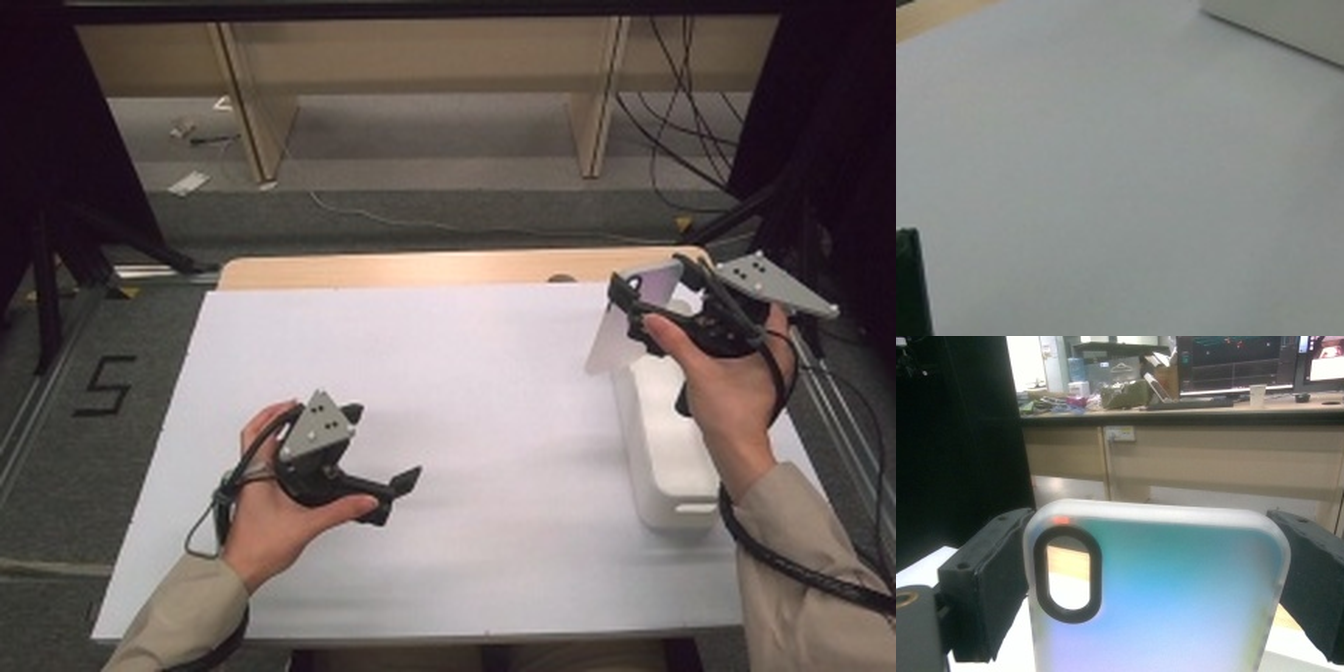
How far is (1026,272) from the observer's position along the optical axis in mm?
254

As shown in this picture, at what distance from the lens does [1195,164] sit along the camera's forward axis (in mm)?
307

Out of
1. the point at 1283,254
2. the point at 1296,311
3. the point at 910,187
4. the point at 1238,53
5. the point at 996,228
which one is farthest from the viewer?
the point at 1238,53

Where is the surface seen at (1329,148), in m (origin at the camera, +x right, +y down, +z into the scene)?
(0.119, -0.011, 0.311)

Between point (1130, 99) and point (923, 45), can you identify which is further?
point (923, 45)

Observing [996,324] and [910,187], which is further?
[910,187]

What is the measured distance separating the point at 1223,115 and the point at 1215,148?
3.3 cm

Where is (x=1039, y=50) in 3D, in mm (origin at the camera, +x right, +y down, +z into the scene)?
(-55, -82, 406)

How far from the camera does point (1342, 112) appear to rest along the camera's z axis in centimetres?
33.7

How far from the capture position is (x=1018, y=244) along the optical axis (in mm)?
268

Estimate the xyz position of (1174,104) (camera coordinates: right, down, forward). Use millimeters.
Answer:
(35, -39, 351)

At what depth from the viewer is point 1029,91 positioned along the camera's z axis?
36.7 centimetres

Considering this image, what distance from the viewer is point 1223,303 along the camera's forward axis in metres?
0.24

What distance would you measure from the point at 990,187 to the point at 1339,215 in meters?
0.18

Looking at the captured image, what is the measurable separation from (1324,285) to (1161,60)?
20.5cm

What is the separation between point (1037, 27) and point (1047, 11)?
26 mm

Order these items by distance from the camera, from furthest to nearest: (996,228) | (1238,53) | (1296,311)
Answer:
(1238,53) → (996,228) → (1296,311)

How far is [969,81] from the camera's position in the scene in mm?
379

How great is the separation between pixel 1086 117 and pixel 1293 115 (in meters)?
0.12

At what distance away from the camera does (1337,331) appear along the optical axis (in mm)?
223

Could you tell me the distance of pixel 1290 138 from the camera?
32.1cm

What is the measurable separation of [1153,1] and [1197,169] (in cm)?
20.6

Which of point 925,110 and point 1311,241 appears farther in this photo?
point 925,110
